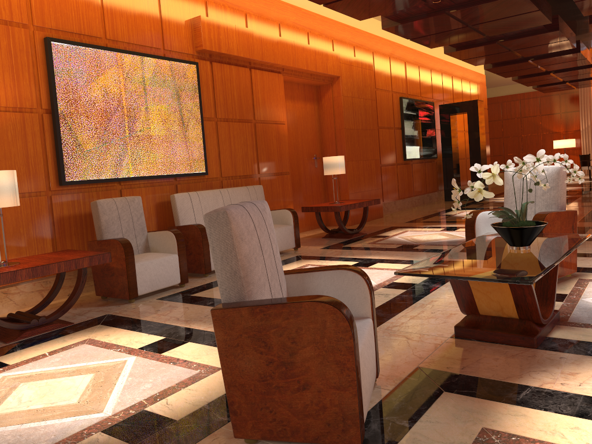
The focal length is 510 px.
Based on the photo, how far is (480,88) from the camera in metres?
16.8

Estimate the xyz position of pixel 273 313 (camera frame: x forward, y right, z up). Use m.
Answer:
(1.97, -0.09, -0.43)

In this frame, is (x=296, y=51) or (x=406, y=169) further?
(x=406, y=169)

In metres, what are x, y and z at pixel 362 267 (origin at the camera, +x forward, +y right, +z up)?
(5.50, 0.72, -0.71)

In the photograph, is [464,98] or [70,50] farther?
[464,98]

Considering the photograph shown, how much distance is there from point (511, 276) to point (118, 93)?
15.0 ft

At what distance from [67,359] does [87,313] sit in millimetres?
1201

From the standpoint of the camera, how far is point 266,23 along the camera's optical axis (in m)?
7.84

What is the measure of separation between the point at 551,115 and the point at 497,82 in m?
2.75

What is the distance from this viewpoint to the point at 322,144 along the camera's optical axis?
9630mm

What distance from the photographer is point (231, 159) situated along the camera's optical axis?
7.12 metres

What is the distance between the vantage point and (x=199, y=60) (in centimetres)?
668

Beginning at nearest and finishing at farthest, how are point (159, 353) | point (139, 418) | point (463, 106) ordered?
point (139, 418) < point (159, 353) < point (463, 106)

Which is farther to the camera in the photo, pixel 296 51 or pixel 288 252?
pixel 296 51

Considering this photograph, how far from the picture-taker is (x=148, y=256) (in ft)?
16.3

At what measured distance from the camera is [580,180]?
313cm

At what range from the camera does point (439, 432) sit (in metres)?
2.07

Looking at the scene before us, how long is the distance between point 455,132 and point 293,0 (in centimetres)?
657

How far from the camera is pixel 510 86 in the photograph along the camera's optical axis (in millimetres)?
23000

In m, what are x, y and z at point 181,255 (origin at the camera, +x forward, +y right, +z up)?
(5.18, -1.16, -0.55)

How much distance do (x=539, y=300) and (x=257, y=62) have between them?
5.49 meters

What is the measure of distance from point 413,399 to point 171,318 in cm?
230

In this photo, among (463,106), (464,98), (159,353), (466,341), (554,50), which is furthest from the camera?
(464,98)
